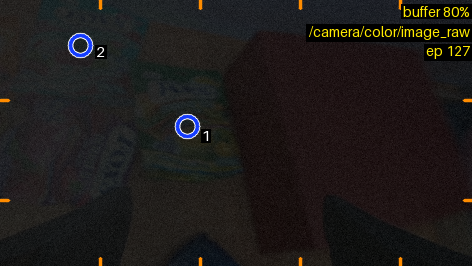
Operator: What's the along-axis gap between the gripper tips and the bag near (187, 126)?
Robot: It's 21.7 centimeters.
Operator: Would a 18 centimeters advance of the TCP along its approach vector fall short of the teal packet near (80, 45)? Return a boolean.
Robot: True
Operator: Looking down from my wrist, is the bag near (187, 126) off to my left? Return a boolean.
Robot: True
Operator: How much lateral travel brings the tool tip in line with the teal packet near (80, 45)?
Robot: Best guess: 18.3 centimeters to the left.
